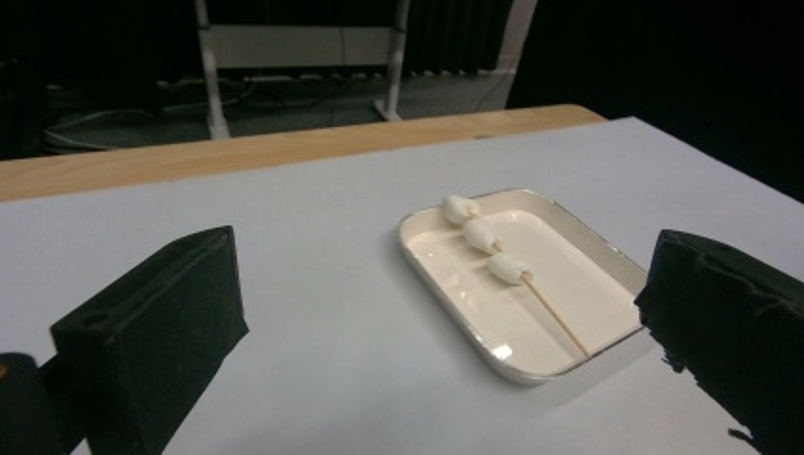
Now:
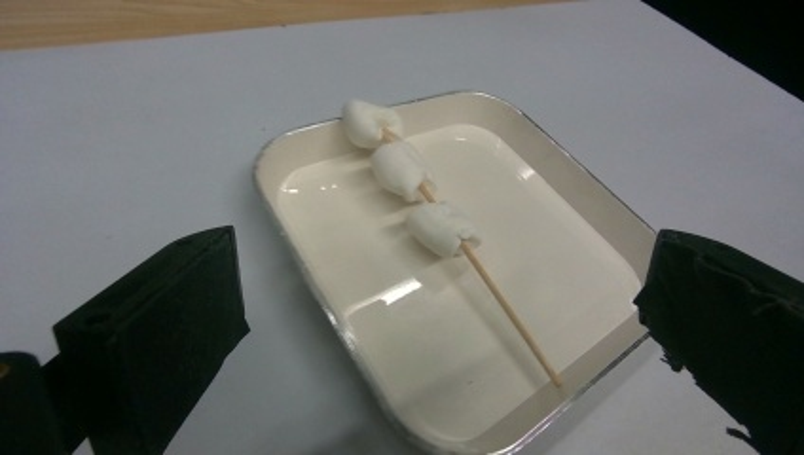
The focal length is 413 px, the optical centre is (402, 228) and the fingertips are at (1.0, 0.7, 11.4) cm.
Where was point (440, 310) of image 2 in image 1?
[510, 314]
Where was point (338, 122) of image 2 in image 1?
[439, 208]
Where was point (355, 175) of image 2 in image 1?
[450, 239]
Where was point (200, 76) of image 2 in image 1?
[347, 182]
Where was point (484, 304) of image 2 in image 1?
[538, 312]
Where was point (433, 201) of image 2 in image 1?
[502, 251]
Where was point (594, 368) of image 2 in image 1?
[608, 343]
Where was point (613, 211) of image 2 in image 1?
[618, 261]
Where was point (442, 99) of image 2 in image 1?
[502, 194]
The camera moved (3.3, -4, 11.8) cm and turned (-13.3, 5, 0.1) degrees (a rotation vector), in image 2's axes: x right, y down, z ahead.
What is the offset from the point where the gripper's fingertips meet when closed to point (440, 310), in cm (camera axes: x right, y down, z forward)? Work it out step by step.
In image 1: (510, 314)
Lens distortion: small
Corrected for the turn = (510, 314) rotated by (13.3, -5, -0.1) degrees = (470, 216)
Disparity in y = 216 - 310 = -94 px
Pixels from centre = 216 - 228 = -12 px
Depth = (focal length · move down - pixels from centre · move ahead) / disparity = (413 · (-4) - (-12) · 11.8) / (-94) = (-1652 - (-141.6)) / (-94) = -1510.4 / (-94) = 16.1 cm
Right of the camera = (x - centre x) · depth / focal length = (440 - 402) · 16.1 / 413 = 1.5 cm
Down from the camera = (y - centre y) · depth / focal length = (310 - 228) · 16.1 / 413 = 3.2 cm
From the fingertips = (right, down, depth) - fingertips = (1.5, 3.2, 16.1) - (1.0, 0.7, 11.4) = (0.5, 2.5, 4.7) cm
Would the fingertips close on that exact spot? no
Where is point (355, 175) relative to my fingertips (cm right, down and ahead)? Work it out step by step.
In image 1: (450, 239)
Lens distortion: small
Corrected for the turn = (450, 239) rotated by (13.3, -5, -0.1) degrees = (414, 142)
Disparity in x = 414 - 355 = 59 px
Pixels from centre = 414 - 402 = 12 px
Depth = (focal length · move right - pixels from centre · move ahead) / disparity = (413 · 3.3 - 12 · 11.8) / 59 = (1362.9 - 141.6) / 59 = 1221.3 / 59 = 20.7 cm
Right of the camera = (x - centre x) · depth / focal length = (355 - 402) · 20.7 / 413 = -2.4 cm
Down from the camera = (y - centre y) · depth / focal length = (175 - 228) · 20.7 / 413 = -2.7 cm
From the fingertips = (right, down, depth) - fingertips = (-2.4, -2.7, 20.7) - (1.0, 0.7, 11.4) = (-3.4, -3.4, 9.3) cm
Would the fingertips close on that exact spot? no
